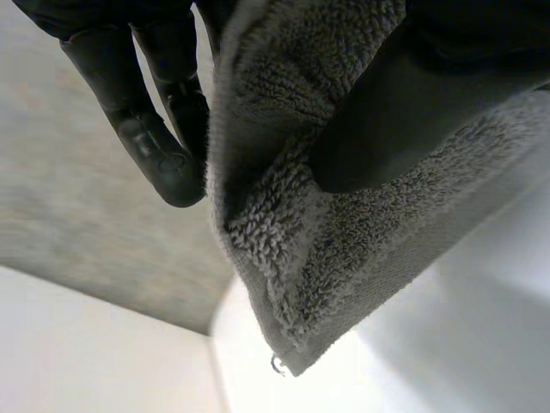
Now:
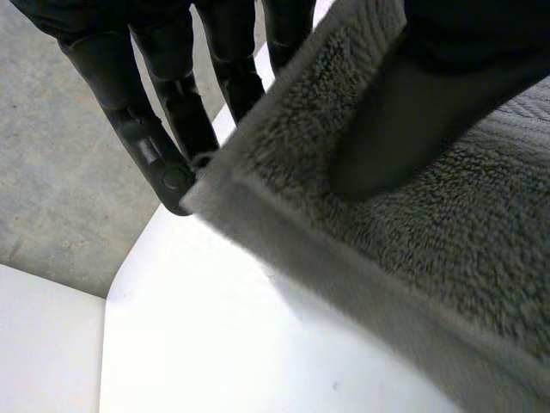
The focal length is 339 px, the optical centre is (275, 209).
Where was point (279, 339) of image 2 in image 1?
[369, 358]
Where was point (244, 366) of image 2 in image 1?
[347, 376]
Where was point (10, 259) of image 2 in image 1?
[143, 308]
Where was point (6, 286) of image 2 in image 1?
[147, 329]
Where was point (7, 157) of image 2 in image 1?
[142, 235]
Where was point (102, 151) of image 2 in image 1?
[204, 223]
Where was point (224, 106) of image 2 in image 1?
hidden
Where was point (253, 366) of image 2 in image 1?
[353, 375]
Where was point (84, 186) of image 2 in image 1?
[192, 250]
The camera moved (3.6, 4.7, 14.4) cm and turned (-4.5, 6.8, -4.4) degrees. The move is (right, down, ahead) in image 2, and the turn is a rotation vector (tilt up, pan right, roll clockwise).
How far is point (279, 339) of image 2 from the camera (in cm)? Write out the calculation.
Same point in image 1: (369, 358)
Lens distortion: small
Without the rotation = (369, 358) rotated by (4.5, -6.8, 4.4) degrees = (315, 329)
Disparity in x = 315 - 279 = 36 px
Pixels from centre = 315 - 275 = 40 px
Depth = (focal length * move right - pixels from centre * move ahead) / disparity = (339 * 3.6 - 40 * 14.4) / 36 = (1220.4 - 576) / 36 = 644.4 / 36 = 17.9 cm
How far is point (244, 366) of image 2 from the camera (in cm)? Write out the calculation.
Same point in image 1: (347, 376)
Lens distortion: small
Without the rotation = (347, 376) rotated by (4.5, -6.8, 4.4) degrees = (293, 345)
Disparity in x = 293 - 244 = 49 px
Pixels from centre = 293 - 275 = 18 px
Depth = (focal length * move right - pixels from centre * move ahead) / disparity = (339 * 3.6 - 18 * 14.4) / 49 = (1220.4 - 259.2) / 49 = 961.2 / 49 = 19.6 cm
